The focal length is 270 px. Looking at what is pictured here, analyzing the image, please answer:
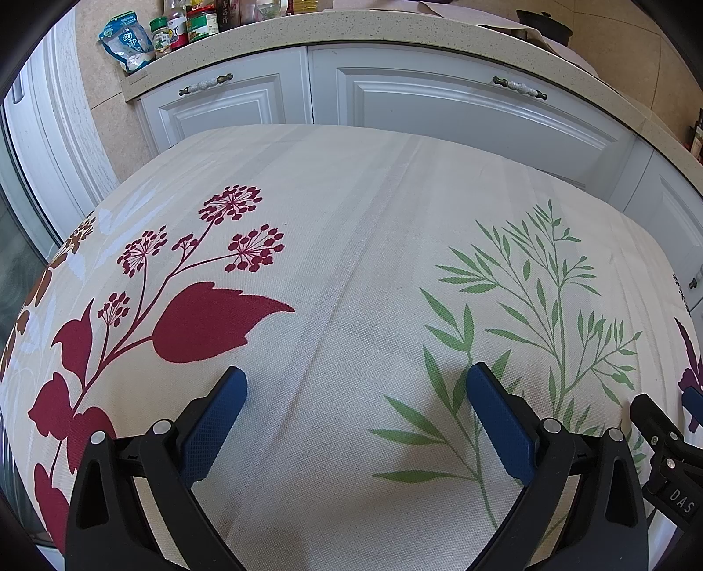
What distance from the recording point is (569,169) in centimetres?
43.8

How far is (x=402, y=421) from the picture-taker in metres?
0.10

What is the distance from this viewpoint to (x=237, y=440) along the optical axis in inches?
3.64

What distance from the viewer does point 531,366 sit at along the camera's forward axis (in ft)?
0.36

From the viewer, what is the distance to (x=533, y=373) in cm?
10.7

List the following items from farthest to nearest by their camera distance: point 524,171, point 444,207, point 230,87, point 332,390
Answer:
1. point 230,87
2. point 524,171
3. point 444,207
4. point 332,390

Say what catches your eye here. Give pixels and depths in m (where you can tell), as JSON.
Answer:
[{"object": "cream floral tablecloth", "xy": [374, 245], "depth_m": 0.157}, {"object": "blue-white bag", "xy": [128, 42]}, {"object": "dark pot", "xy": [545, 22]}]

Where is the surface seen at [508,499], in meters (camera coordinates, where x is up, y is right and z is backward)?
(-0.085, 0.063, -0.073)

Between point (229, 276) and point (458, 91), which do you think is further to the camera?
point (458, 91)

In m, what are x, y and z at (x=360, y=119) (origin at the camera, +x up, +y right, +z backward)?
(0.331, 0.009, -0.435)

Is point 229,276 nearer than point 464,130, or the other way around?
point 229,276

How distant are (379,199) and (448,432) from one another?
0.514 ft

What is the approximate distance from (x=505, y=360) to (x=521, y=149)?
54.2 centimetres

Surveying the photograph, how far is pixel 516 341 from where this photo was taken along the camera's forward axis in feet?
0.39

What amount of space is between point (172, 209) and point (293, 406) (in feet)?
0.68

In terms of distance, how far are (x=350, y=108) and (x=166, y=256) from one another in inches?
16.93

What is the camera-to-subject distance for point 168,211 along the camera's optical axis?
0.19 meters

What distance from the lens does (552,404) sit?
96 mm
